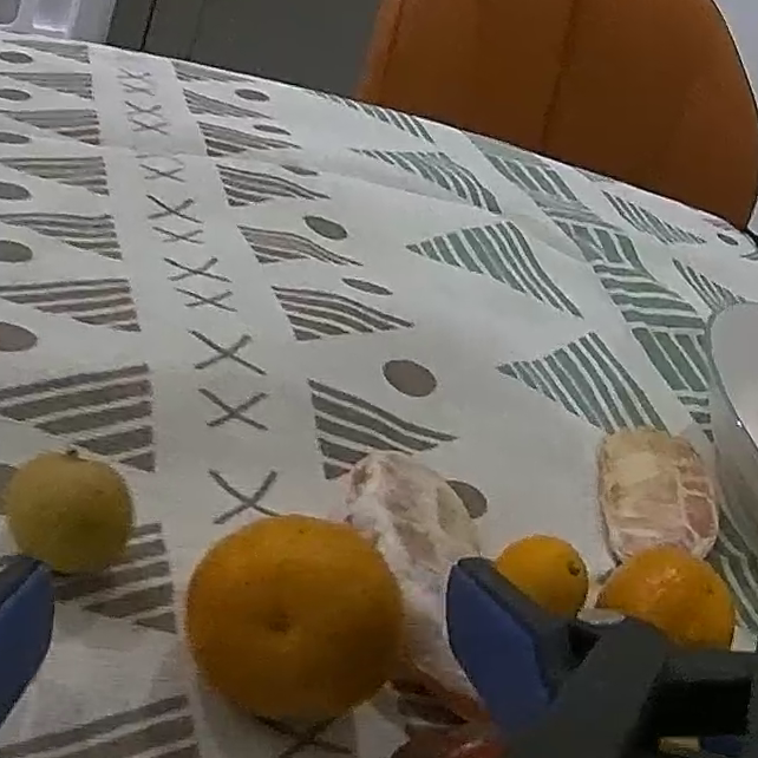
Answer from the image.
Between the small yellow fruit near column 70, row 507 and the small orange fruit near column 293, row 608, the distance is 5 centimetres.
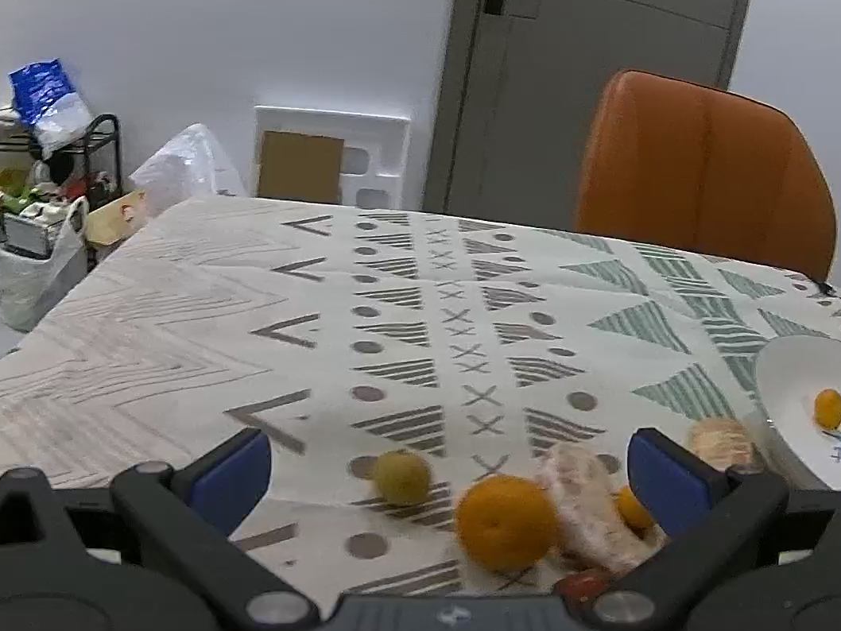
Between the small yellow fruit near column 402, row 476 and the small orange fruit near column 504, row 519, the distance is 5 centimetres.
